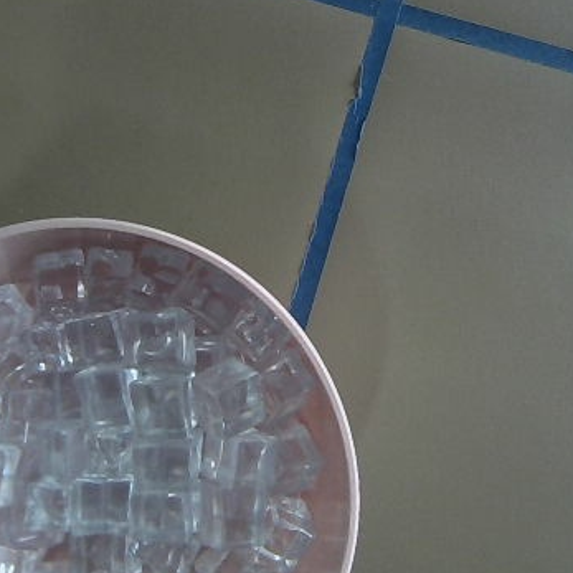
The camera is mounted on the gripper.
- Give me the width of the ice located at (230, 402), please. [inches]
- About 1.0 in.
- Range to the ice located at (230, 402) (inches)?
- About 12.3 in.
